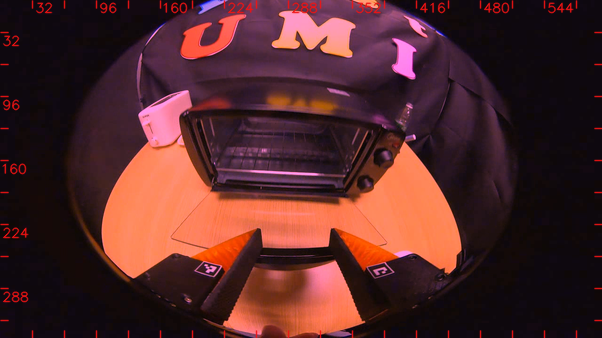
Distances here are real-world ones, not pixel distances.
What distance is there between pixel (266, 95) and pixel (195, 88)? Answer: 53 cm
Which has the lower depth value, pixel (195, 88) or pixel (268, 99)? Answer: Pixel (268, 99)
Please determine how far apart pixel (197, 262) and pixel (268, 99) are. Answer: 21 cm
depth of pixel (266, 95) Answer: 19 cm
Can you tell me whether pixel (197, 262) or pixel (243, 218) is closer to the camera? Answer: Pixel (197, 262)
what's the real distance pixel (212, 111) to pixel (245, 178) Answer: 14 cm
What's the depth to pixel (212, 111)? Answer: 14 cm
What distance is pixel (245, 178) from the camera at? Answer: 25 cm
